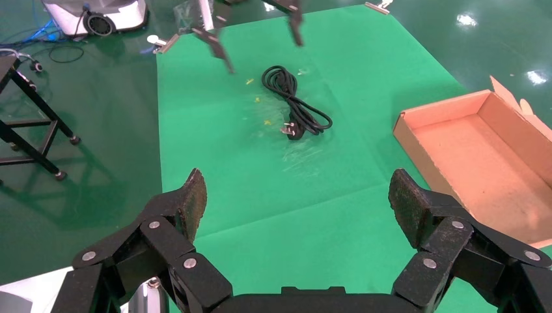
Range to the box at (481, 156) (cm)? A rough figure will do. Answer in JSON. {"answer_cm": 46}
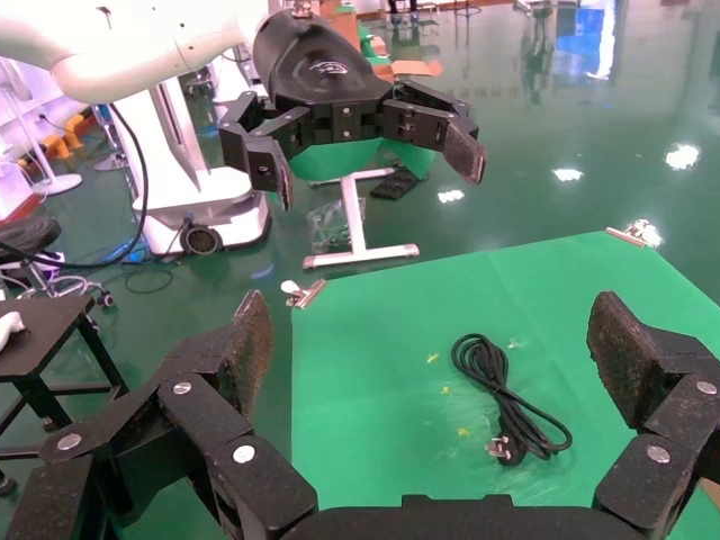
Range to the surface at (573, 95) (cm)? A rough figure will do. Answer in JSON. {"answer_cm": 322}
